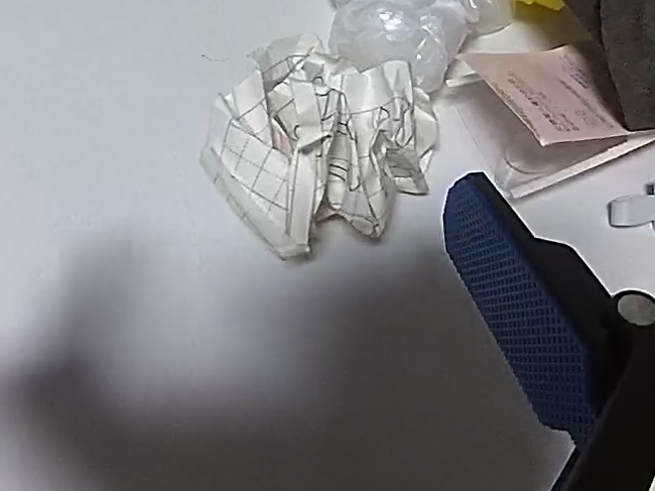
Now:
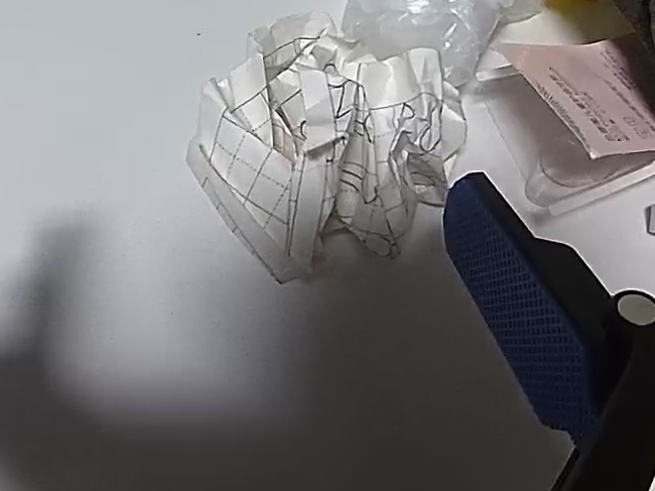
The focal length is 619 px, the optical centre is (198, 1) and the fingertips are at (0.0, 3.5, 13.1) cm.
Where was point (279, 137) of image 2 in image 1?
[277, 139]
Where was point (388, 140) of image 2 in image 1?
[368, 138]
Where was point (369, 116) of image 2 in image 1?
[350, 118]
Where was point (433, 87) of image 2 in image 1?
[405, 92]
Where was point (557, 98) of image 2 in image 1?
[513, 97]
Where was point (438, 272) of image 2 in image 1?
[426, 258]
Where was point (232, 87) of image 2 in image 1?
[236, 99]
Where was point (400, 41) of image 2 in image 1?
[377, 55]
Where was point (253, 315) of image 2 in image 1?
[260, 294]
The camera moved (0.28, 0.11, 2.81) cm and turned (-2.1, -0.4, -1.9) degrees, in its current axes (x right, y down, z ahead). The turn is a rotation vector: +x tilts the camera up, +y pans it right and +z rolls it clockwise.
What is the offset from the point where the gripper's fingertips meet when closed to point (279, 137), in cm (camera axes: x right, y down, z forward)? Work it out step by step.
Match in image 1: (277, 139)
Lens distortion: small
With the camera's turn undone = (277, 139) rotated by (2.1, 0.4, 1.9) degrees = (277, 118)
Disparity in y = 118 - 137 = -19 px
Pixels from centre = 118 - 1 = 117 px
Depth = (focal length * move down - pixels from centre * move ahead) / disparity = (619 * 0.11 - 117 * 2.81) / (-19) = (68.09 - 328.77) / (-19) = -260.68 / (-19) = 13.7 cm
Right of the camera = (x - centre x) * depth / focal length = (279 - 198) * 13.7 / 619 = 1.8 cm
Down from the camera = (y - centre y) * depth / focal length = (137 - 1) * 13.7 / 619 = 3.0 cm
Offset = (right, down, depth) - fingertips = (1.8, 3.0, 13.7) - (0.0, 3.5, 13.1) = (1.8, -0.5, 0.6) cm
If I closed now, would that point be between the fingertips? maybe
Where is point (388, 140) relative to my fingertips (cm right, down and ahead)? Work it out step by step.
Match in image 1: (368, 138)
Lens distortion: small
With the camera's turn undone = (368, 138) rotated by (2.1, 0.4, 1.9) degrees = (367, 120)
Disparity in x = 367 - 388 = -21 px
Pixels from centre = 367 - 198 = 169 px
Depth = (focal length * move right - pixels from centre * move ahead) / disparity = (619 * 0.28 - 169 * 2.81) / (-21) = (173.32 - 474.89) / (-21) = -301.57 / (-21) = 14.4 cm
Right of the camera ≈ 4.7 cm
Down from the camera ≈ 3.4 cm
Offset = (right, down, depth) - fingertips = (4.7, 3.4, 14.4) - (0.0, 3.5, 13.1) = (4.7, -0.1, 1.3) cm
If I closed now, would that point be between the fingertips? maybe
